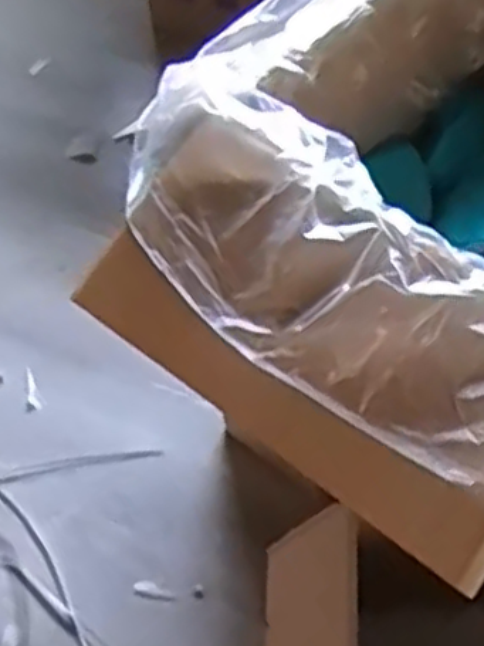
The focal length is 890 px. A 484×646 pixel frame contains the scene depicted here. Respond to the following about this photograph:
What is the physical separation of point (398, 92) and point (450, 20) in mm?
128

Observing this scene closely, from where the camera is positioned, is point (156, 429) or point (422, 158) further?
point (156, 429)

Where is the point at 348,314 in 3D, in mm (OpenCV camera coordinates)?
(79, -6, 656)

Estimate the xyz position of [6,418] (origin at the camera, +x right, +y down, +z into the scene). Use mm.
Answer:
(-315, 125, 1248)

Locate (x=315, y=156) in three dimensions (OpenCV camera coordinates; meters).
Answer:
(0.062, -0.140, 0.737)

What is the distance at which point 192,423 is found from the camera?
1245 millimetres

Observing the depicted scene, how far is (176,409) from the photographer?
4.146 feet

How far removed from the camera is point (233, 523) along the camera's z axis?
115.3 centimetres

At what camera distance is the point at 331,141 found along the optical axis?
2.480ft

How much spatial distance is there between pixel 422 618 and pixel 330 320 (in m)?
0.49

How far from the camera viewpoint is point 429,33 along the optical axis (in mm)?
1002

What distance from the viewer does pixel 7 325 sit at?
58.21 inches

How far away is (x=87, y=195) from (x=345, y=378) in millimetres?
955

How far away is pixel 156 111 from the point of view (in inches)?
31.09

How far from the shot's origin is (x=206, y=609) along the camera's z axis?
1101 mm

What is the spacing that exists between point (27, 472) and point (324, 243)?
668 mm

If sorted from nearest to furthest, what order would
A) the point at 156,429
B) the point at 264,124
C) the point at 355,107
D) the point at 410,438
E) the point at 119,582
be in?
1. the point at 410,438
2. the point at 264,124
3. the point at 355,107
4. the point at 119,582
5. the point at 156,429

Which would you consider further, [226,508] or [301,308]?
[226,508]

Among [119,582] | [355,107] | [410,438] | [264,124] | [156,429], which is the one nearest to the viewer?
[410,438]

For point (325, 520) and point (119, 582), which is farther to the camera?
point (119, 582)

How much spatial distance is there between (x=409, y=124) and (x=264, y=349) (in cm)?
52.2

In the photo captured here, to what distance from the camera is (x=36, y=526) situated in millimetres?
1147

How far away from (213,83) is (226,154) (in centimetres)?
8.4
